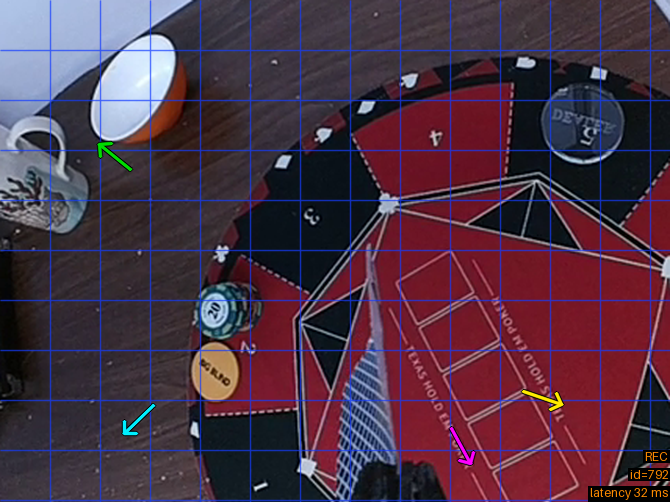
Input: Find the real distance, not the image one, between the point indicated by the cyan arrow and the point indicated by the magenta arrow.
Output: Straight-line distance, the point indicated by the cyan arrow to the point indicated by the magenta arrow: 31.8cm.
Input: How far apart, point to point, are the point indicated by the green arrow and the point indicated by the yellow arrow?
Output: Between the point indicated by the green arrow and the point indicated by the yellow arrow, the distance is 54.2cm.
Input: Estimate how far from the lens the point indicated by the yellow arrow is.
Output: From the viewpoint of this photo, the point indicated by the yellow arrow is 31.0cm away.
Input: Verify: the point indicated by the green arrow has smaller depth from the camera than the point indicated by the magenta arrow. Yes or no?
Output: no
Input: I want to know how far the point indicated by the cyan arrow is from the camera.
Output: From the viewpoint of this photo, the point indicated by the cyan arrow is 46.1cm away.
